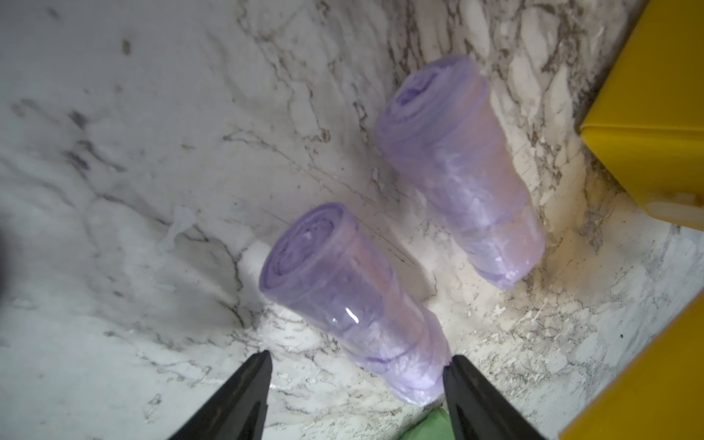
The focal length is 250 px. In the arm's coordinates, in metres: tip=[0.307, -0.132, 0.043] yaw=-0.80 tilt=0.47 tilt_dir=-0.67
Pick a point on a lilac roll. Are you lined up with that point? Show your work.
Lilac roll: pixel (326, 283)
Where the gripper would land: (355, 363)
Gap right in the image ≈ -0.010 m
Gap up in the image ≈ 0.039 m
Image right, in the arm's axes = (cos(yaw), sin(yaw)) = (cos(-0.80), sin(-0.80)) = (0.697, -0.717)
Image up, in the arm's axes = (-sin(yaw), cos(yaw)) = (0.717, 0.697)
Move = gap right * image right + gap up * image up = -0.010 * (0.697, -0.717) + 0.039 * (0.717, 0.697) = (0.021, 0.034) m
Target = tip + move = (0.307, -0.132) + (0.021, 0.034) = (0.328, -0.098) m
Length of the move = sqrt(0.021^2 + 0.034^2) = 0.040 m
Lined up (within 0.02 m)? 0.040 >= 0.02, so no
